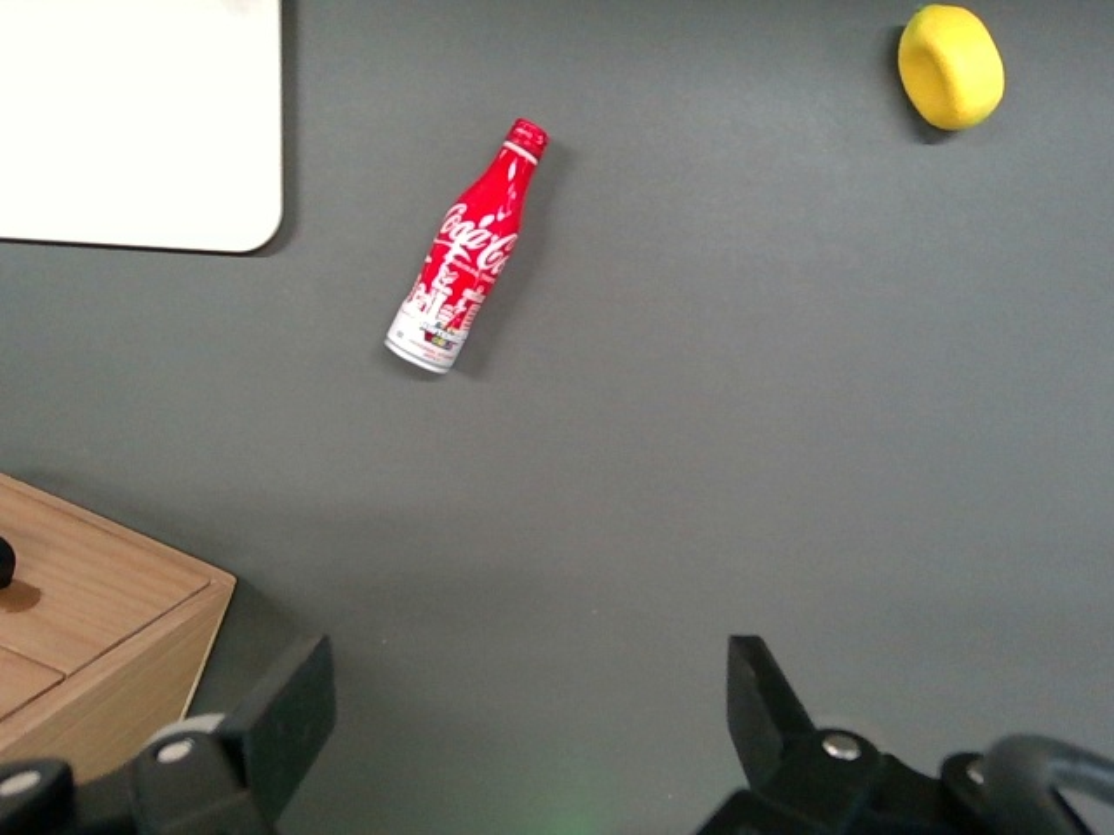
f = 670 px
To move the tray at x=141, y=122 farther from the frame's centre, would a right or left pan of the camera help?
right
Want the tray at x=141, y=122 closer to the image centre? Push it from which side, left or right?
left
